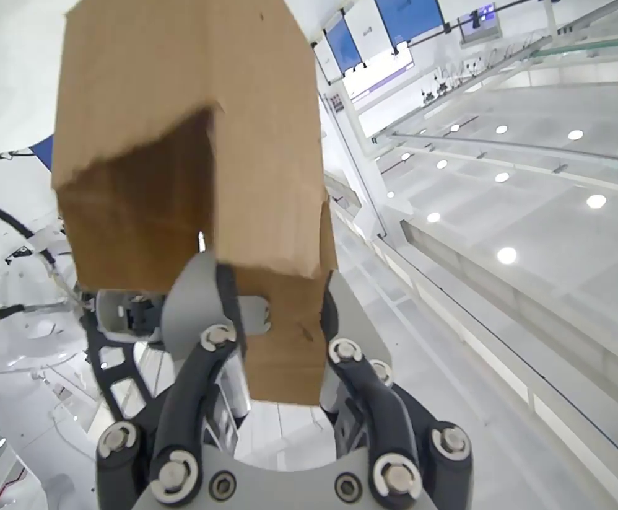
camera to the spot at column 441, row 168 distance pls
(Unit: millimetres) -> 7117
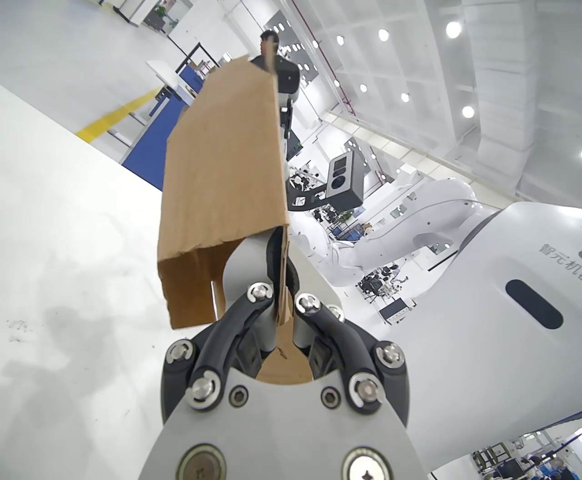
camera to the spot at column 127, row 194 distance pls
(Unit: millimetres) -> 431
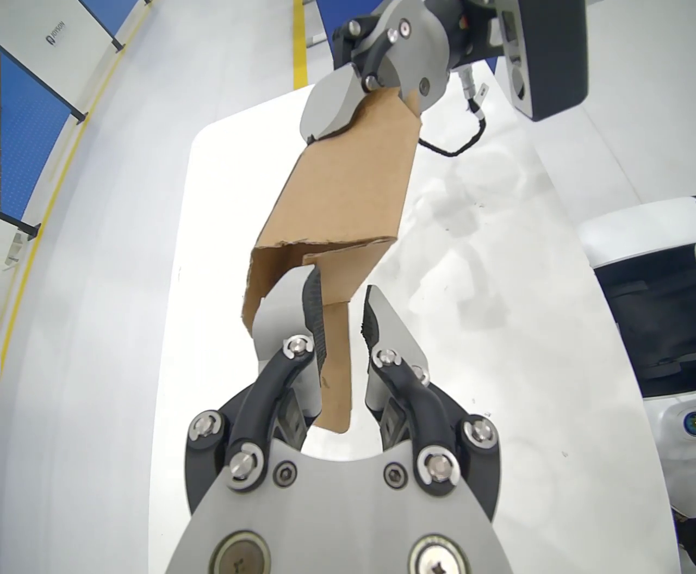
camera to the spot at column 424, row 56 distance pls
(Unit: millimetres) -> 170
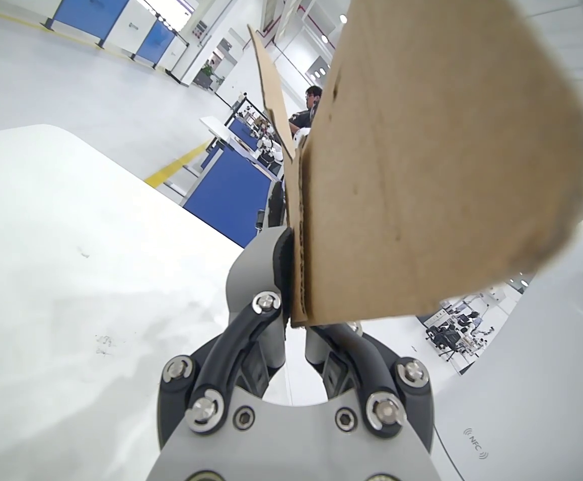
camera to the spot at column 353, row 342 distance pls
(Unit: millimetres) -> 80
